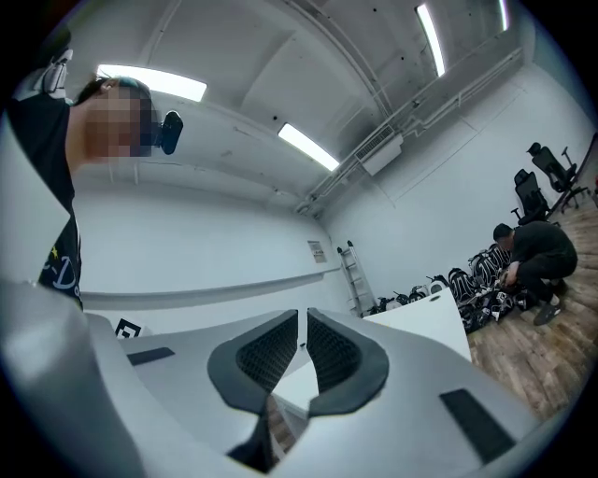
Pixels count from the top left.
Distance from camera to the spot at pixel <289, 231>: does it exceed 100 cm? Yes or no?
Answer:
Yes.
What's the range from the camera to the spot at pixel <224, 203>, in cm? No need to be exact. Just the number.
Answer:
227
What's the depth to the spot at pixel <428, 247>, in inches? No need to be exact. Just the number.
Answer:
86
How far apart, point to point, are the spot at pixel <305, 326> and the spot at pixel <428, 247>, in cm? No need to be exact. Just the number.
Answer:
272
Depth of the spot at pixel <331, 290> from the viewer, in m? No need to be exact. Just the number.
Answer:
2.91
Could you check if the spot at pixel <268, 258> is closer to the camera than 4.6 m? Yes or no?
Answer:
Yes.
